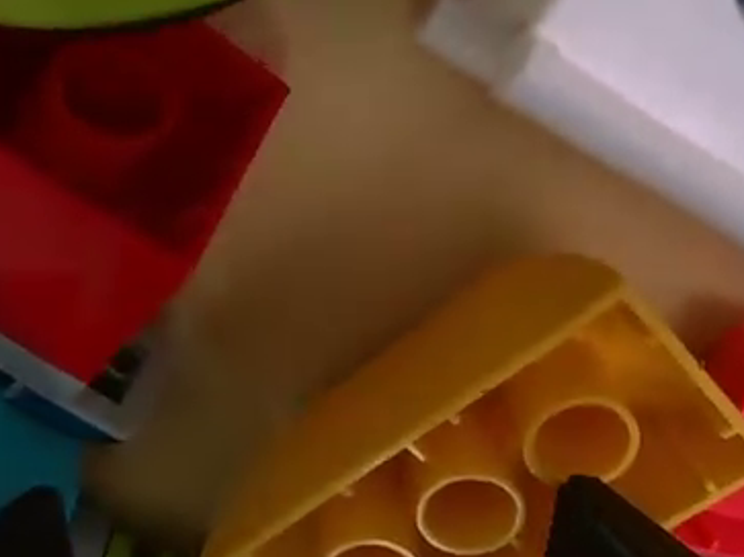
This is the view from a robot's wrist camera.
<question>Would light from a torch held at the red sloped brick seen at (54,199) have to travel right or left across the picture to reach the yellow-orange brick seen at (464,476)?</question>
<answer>right</answer>
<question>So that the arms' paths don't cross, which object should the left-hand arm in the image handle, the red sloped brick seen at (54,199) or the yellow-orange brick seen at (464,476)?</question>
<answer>the red sloped brick</answer>
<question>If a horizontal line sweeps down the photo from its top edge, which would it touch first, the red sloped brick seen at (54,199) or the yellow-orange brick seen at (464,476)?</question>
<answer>the red sloped brick</answer>
